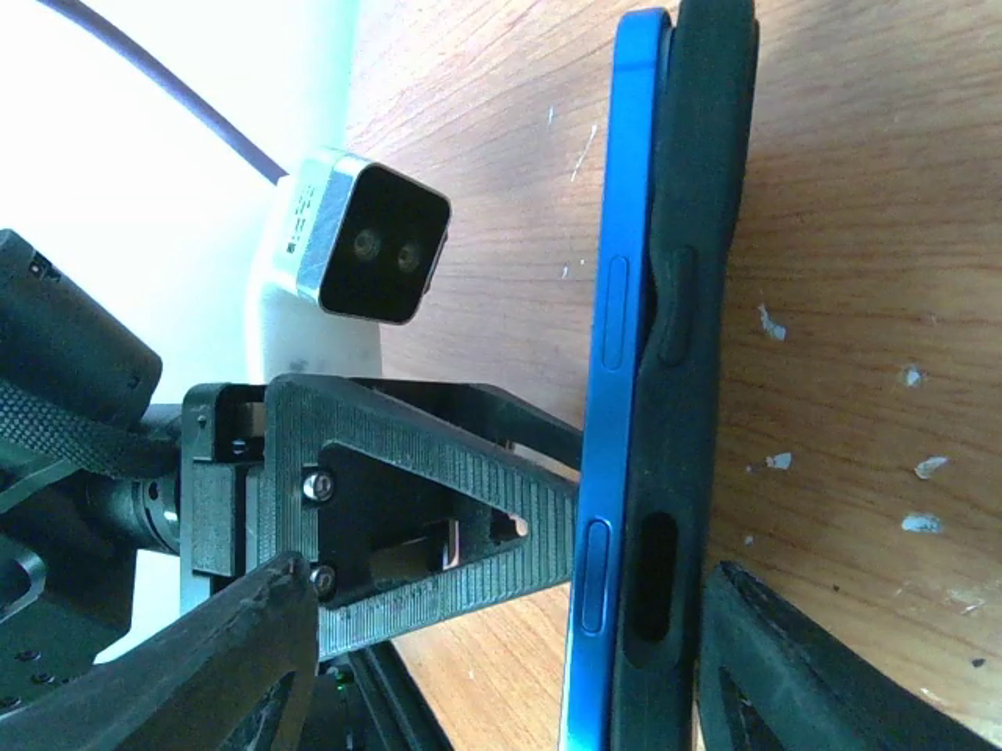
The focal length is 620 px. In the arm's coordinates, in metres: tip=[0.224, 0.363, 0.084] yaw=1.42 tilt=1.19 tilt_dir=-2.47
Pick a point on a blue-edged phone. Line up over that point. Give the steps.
Blue-edged phone: at (642, 38)
Spot straight below the gripper: (816, 555)
Gap right in the picture: about 0.025 m (as if seen from straight overhead; perspective puts the point's pixel left of the landing spot)
Gap up in the picture: about 0.084 m
Picture right, in the arm's axes = (cos(yaw), sin(yaw)) = (cos(1.42), sin(1.42)) = (0.150, 0.989)
Picture up, in the arm's axes = (-sin(yaw), cos(yaw)) = (-0.989, 0.150)
Move = gap right * picture right + gap up * picture up = 0.025 * (0.150, 0.989) + 0.084 * (-0.989, 0.150) = (-0.079, 0.037) m
Target = tip + move = (0.224, 0.363) + (-0.079, 0.037) = (0.145, 0.400) m
Distance to move = sqrt((-0.079)^2 + 0.037^2) = 0.087 m
Lined up before moving (within 0.02 m)? 0.087 >= 0.02, so no
